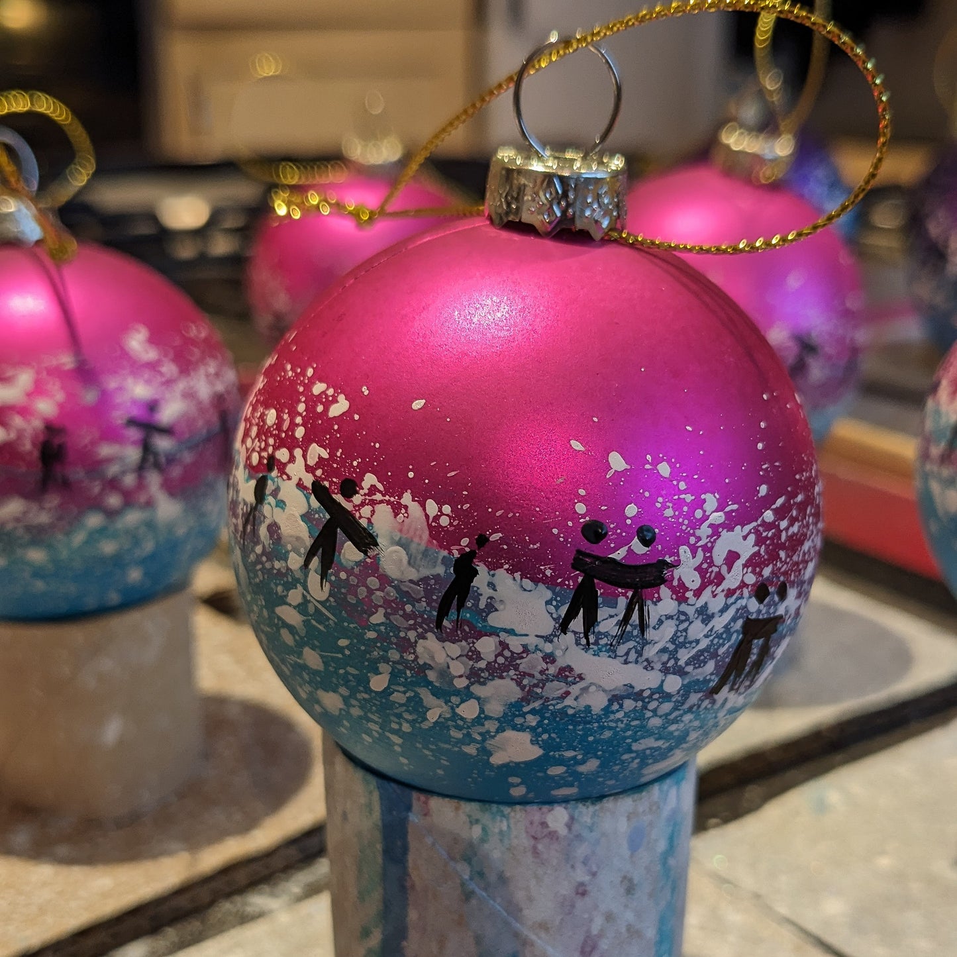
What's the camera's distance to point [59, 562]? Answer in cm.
27.9 centimeters
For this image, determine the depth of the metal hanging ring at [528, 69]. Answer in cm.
22.9 centimeters
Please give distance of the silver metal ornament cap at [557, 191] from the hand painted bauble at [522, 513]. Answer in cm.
4.3 centimeters
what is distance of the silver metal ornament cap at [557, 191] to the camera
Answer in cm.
22.9 centimeters
